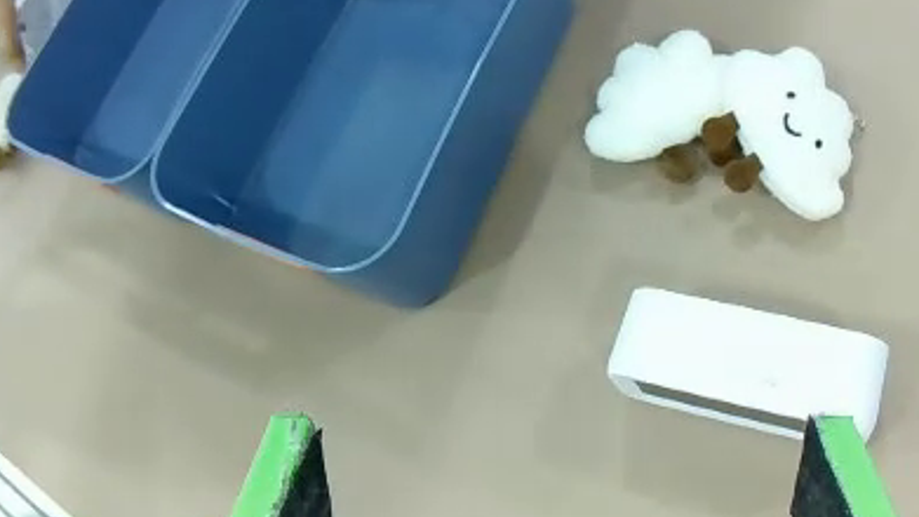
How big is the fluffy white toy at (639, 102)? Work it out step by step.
Physical size ≈ 8.0 cm
Opposite edges: (595, 115), (719, 79)
Size in pixels = √((719 − 595)² + (115 − 79)²) = 129 px
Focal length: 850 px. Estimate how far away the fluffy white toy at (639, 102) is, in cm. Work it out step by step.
Distance from the camera = focal length × physical size / size in pixels = 850 × 8.0 / 129 = 52.7 cm
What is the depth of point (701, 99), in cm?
50.1
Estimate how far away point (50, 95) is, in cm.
63.5
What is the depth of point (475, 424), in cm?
49.6
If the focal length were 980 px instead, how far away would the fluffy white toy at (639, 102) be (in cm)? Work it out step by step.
Distance from the camera = focal length × physical size / size in pixels = 980 × 8.0 / 129 = 60.8 cm
